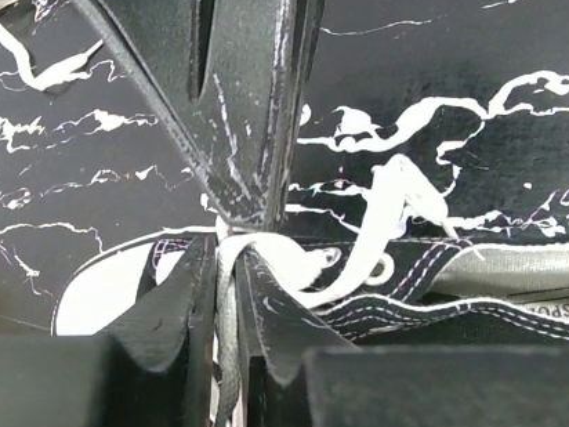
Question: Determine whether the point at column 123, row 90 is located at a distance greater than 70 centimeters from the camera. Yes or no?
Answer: no

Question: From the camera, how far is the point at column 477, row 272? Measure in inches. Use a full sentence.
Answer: The distance from the camera to the point at column 477, row 272 is 5.6 inches.

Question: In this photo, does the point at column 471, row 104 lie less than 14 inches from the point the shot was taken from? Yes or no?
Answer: yes

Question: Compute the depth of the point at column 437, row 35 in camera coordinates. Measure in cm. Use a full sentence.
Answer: Along the camera's viewing axis, the point at column 437, row 35 is 24.5 centimeters out.

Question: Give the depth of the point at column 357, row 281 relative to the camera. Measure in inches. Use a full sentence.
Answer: The range from the camera to the point at column 357, row 281 is 5.7 inches.

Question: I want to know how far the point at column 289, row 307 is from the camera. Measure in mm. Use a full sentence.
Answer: In camera coordinates, the point at column 289, row 307 has a depth of 98 millimeters.

